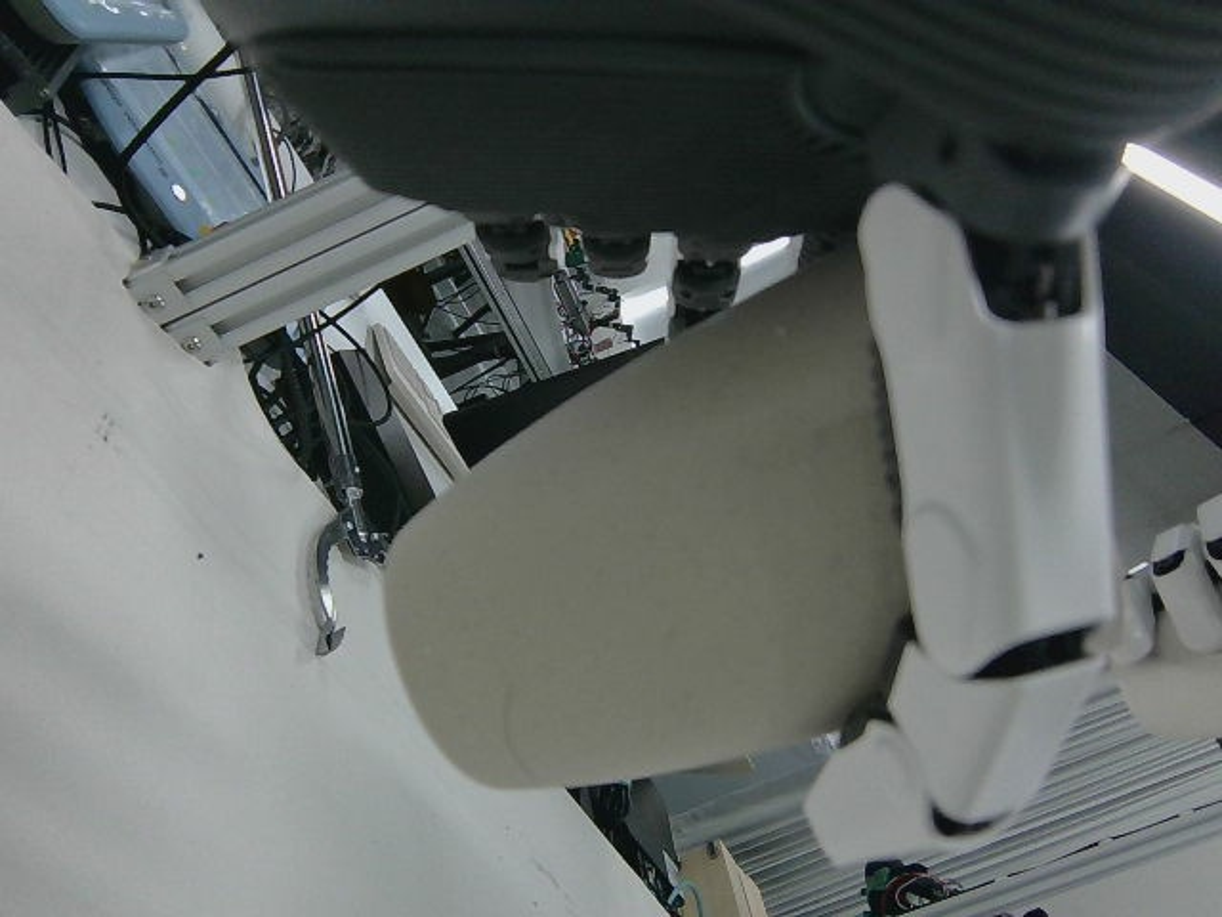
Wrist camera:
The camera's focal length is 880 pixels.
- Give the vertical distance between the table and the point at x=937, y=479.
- It's 11.6 inches up.
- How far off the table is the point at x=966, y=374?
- Its height is 11.8 inches.
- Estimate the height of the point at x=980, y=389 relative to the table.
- Its height is 11.8 inches.
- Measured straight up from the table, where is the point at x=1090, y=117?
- It's 12.2 inches up.
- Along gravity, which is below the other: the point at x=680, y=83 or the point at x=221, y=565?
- The point at x=221, y=565 is lower.
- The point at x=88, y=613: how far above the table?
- Its height is 0.0 inches.
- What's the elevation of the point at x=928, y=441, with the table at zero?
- Its height is 11.6 inches.
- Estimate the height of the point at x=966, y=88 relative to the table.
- It's 11.9 inches up.
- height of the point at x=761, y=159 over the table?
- Its height is 11.4 inches.
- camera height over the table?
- The camera is at 10.9 inches.
